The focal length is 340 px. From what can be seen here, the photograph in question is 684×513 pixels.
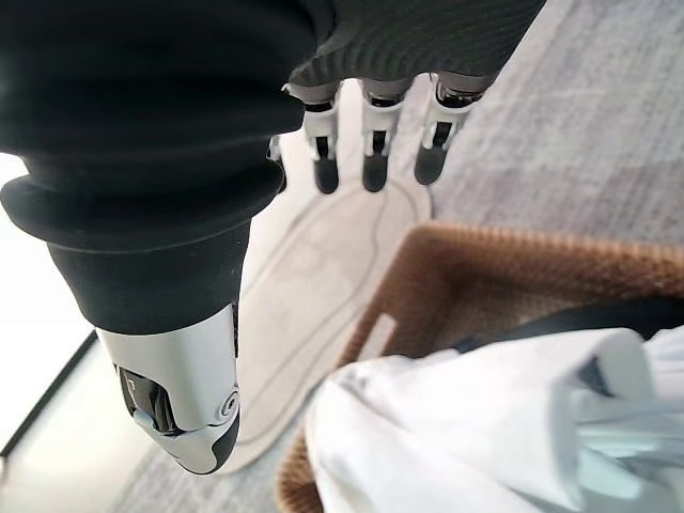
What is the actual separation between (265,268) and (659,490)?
0.919 m

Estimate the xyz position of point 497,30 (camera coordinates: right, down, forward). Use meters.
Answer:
(0.040, -0.058, 0.082)

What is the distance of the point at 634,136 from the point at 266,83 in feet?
2.217

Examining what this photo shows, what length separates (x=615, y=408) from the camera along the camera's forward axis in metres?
0.142

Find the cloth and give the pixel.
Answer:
(470, 429)

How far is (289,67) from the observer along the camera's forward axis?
0.066 m

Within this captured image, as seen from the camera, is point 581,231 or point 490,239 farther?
point 581,231

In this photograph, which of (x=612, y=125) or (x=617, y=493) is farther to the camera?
(x=612, y=125)

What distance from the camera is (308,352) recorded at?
701 millimetres

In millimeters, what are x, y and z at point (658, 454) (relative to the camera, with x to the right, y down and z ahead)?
(131, 73, 134)

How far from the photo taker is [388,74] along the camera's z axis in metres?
0.094

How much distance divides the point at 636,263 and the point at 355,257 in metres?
0.550

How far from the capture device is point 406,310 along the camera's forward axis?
0.351 m

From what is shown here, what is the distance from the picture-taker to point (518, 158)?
0.631 m

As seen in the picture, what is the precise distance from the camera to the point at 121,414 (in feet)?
3.364

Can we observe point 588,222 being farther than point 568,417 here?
Yes

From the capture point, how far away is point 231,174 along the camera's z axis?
0.209 feet

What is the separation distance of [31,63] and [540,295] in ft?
1.308
